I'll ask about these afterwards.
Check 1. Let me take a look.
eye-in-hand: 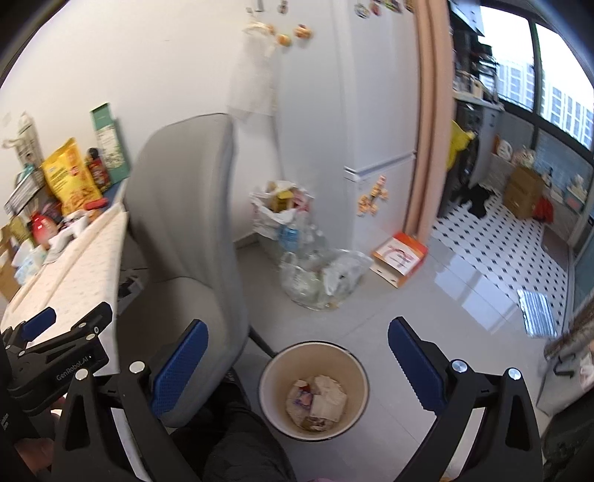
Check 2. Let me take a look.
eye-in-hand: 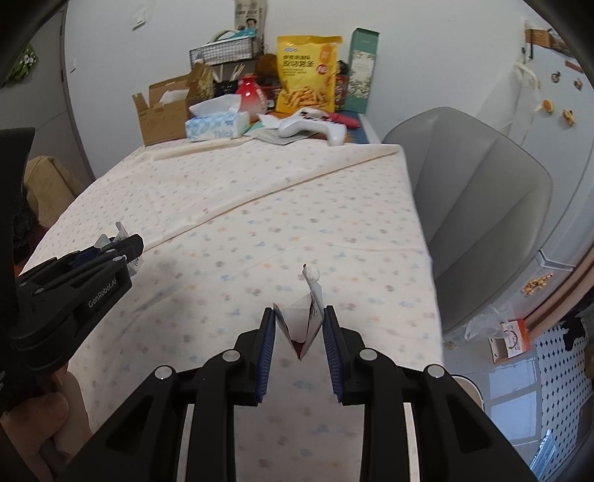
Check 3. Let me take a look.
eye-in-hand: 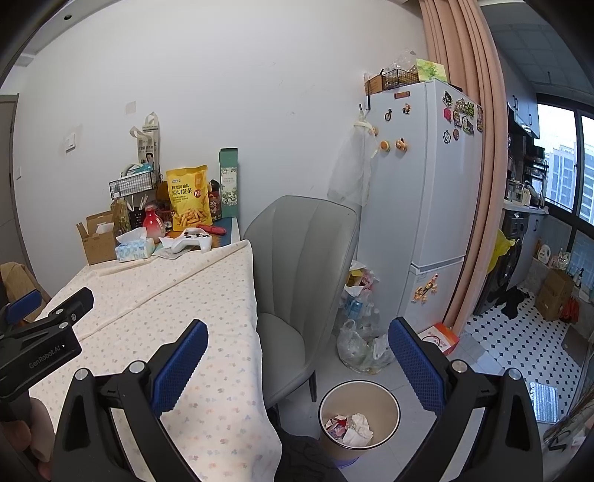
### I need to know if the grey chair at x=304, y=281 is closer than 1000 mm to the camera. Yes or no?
Yes

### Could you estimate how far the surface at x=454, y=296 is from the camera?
1167 mm

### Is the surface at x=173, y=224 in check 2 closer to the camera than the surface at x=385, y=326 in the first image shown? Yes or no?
Yes

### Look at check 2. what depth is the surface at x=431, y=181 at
488 mm

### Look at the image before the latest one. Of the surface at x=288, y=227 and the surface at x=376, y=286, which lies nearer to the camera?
The surface at x=376, y=286

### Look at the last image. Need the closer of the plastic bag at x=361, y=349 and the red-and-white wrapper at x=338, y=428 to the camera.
The red-and-white wrapper

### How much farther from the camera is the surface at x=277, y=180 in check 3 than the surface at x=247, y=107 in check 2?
679 mm

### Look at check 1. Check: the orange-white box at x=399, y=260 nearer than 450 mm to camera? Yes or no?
No

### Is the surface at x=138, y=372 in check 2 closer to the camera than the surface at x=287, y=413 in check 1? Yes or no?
Yes

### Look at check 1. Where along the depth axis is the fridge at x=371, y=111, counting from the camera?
637 mm

